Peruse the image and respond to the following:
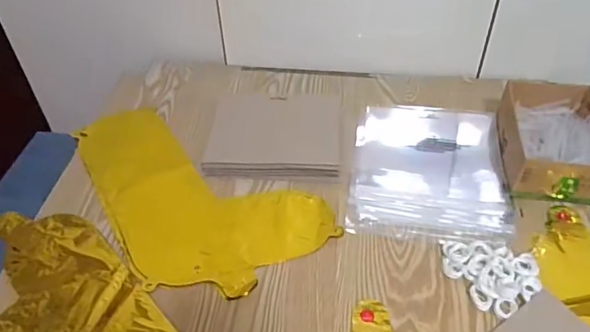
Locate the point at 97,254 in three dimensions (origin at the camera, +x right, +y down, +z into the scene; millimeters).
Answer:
(-240, 108, 595)

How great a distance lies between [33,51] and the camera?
104.4 centimetres

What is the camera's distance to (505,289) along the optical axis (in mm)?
545

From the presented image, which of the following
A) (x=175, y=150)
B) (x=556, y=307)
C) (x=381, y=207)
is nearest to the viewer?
(x=556, y=307)

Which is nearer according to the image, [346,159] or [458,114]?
[346,159]

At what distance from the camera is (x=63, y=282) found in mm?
571

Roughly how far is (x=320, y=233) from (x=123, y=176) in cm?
29.6

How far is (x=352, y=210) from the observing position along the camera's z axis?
2.102 feet

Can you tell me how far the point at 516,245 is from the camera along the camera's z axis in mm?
593

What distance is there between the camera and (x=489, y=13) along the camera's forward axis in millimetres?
817

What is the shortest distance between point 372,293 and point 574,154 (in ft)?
1.165

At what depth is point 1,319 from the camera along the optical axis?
1.760 feet

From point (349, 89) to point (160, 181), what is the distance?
36.3 centimetres

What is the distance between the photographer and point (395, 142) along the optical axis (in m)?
0.734

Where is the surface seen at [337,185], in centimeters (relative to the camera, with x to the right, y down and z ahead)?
(5.8, 2.6, 67.5)

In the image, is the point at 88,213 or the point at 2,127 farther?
the point at 2,127

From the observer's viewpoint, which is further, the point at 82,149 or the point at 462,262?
the point at 82,149

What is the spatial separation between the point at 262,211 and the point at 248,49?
362 mm

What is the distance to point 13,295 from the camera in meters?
0.557

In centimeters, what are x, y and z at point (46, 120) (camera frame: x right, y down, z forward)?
(-57.5, -10.5, 113.0)

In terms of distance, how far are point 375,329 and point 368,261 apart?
0.090m

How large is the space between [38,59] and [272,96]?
0.570 m

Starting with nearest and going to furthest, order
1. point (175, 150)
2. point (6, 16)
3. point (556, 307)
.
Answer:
point (556, 307)
point (175, 150)
point (6, 16)
